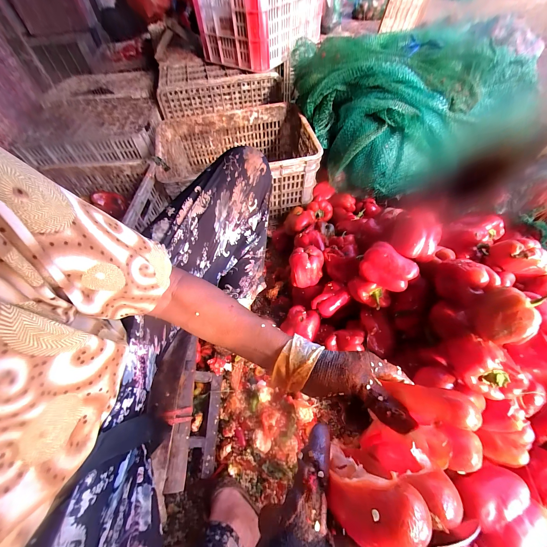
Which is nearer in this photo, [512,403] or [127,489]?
[127,489]

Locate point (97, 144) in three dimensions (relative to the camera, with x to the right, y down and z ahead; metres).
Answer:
(-0.660, -0.483, 0.899)

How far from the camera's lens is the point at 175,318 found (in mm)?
324

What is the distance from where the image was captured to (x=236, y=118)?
909 mm

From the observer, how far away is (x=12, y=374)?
0.562 ft

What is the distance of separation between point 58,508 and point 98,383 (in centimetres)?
14.3

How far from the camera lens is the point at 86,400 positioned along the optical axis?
23.6 cm

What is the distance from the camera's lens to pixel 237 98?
0.980 m

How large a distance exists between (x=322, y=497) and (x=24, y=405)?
23.5cm

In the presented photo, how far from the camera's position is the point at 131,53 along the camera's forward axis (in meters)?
1.510

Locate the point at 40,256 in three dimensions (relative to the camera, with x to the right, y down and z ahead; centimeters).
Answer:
(-17.4, -1.2, 17.9)

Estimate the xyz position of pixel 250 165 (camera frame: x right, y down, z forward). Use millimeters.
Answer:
(-40, -187, 416)

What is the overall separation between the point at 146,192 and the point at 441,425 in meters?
0.770

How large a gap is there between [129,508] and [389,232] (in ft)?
2.268

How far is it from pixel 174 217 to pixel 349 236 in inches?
17.88

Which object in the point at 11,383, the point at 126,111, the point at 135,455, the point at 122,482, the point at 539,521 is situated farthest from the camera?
the point at 126,111

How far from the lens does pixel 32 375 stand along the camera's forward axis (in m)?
0.187

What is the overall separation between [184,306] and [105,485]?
7.75 inches

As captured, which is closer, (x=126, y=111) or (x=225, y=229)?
(x=225, y=229)

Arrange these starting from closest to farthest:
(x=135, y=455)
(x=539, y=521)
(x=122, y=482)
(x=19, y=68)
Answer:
1. (x=122, y=482)
2. (x=135, y=455)
3. (x=539, y=521)
4. (x=19, y=68)

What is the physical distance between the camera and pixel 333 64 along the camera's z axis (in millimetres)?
746

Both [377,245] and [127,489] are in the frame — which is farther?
[377,245]

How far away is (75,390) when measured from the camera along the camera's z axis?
0.735 ft
